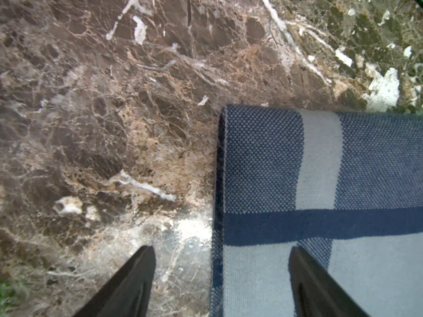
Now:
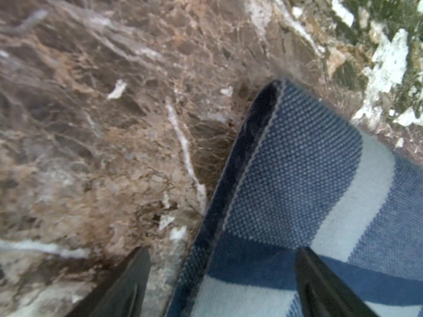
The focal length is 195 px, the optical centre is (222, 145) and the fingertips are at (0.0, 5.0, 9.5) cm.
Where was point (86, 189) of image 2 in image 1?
[179, 156]
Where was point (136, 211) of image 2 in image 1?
[204, 175]
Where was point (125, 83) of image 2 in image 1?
[208, 97]
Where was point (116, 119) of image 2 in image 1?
[200, 117]
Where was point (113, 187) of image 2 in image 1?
[194, 158]
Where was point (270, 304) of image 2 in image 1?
[280, 254]
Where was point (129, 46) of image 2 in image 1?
[212, 77]
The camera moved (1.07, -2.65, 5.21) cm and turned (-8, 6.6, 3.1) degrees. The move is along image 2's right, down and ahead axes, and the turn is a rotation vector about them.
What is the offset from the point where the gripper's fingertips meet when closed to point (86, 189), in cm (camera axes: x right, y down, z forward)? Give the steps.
Match in image 1: (179, 156)
Lens distortion: small
Without the rotation = (179, 156) rotated by (8, -6.6, -3.1) degrees = (155, 132)
Disparity in x = 155 − 86 = 69 px
Pixels from centre = 155 − 222 = -67 px
Depth = (focal length × move right − pixels from centre × move ahead) / disparity = (195 × 1.07 − (-67) × 5.21) / 69 = (208.65 − (-349.07)) / 69 = 557.72 / 69 = 8.1 cm
Right of the camera = (x − centre x) × depth / focal length = (86 − 222) × 8.1 / 195 = -5.6 cm
Down from the camera = (y − centre y) × depth / focal length = (189 − 145) × 8.1 / 195 = 1.8 cm
From the fingertips = (right, down, depth) − fingertips = (-5.6, 1.8, 8.1) − (0.0, 5.0, 9.5) = (-5.6, -3.2, -1.4) cm
Between the fingers? no
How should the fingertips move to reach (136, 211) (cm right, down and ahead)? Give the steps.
Match in image 1: (204, 175)
Lens distortion: small
Without the rotation = (204, 175) rotated by (8, -6.6, -3.1) degrees = (182, 149)
Disparity in y = 149 − 211 = -62 px
Pixels from centre = 149 − 145 = 4 px
Depth = (focal length × move down − pixels from centre × move ahead) / disparity = (195 × (-2.65) − 4 × 5.21) / (-62) = (-516.75 − 20.84) / (-62) = -537.59 / (-62) = 8.7 cm
Right of the camera ≈ -3.8 cm
Down from the camera ≈ 2.7 cm
From the fingertips = (right, down, depth) − fingertips = (-3.8, 2.7, 8.7) − (0.0, 5.0, 9.5) = (-3.8, -2.3, -0.8) cm
Between the fingers? no
